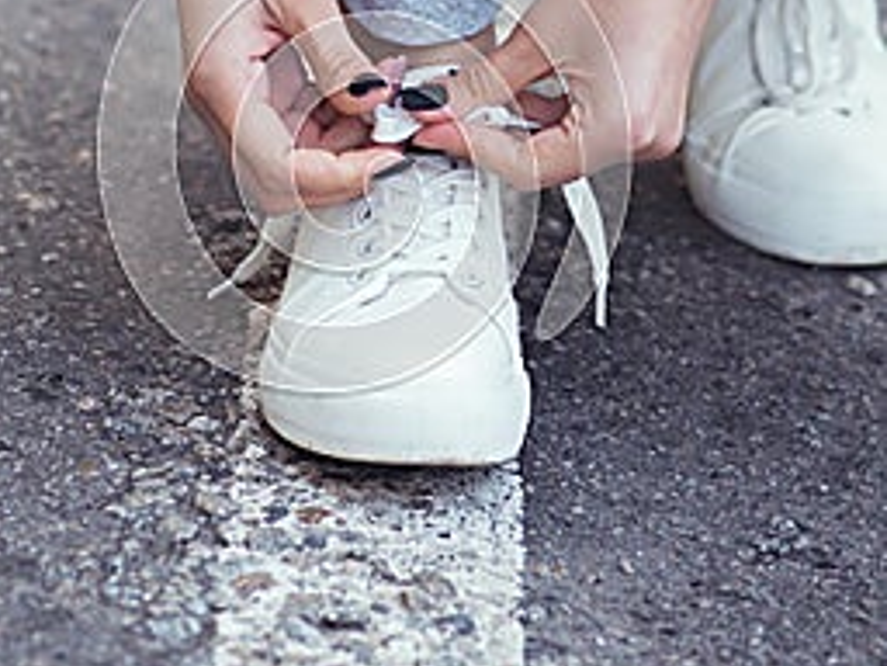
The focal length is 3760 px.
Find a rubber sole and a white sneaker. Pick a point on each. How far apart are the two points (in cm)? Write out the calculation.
Rubber sole: at (407, 424), depth ≈ 136.3 cm
White sneaker: at (400, 327), depth ≈ 138.1 cm
Difference across the image ≈ 3.4 cm
Depth difference = 138.1 − 136.3 = 1.8 cm
Straight-line distance = √(difference across the image² + depth difference²) = √(3.4² + 1.8²) = 3.8 cm
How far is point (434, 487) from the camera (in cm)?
139.5
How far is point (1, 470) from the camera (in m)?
1.377
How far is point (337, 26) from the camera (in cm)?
136.4
